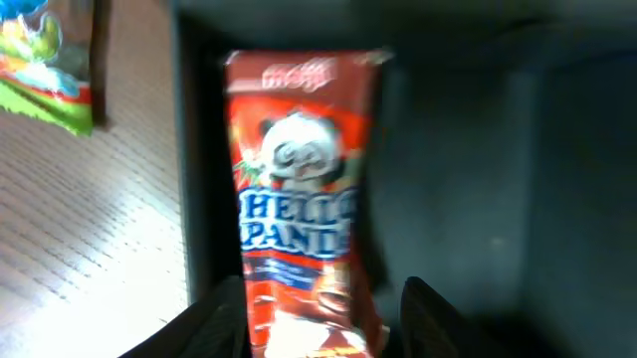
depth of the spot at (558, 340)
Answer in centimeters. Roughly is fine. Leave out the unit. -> 19
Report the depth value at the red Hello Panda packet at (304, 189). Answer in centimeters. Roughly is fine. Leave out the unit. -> 13
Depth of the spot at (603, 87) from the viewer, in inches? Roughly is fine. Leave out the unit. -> 6
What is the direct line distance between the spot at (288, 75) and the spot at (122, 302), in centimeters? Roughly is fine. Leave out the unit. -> 16
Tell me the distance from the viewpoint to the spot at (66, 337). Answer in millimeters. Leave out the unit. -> 178
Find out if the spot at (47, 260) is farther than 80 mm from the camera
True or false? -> true
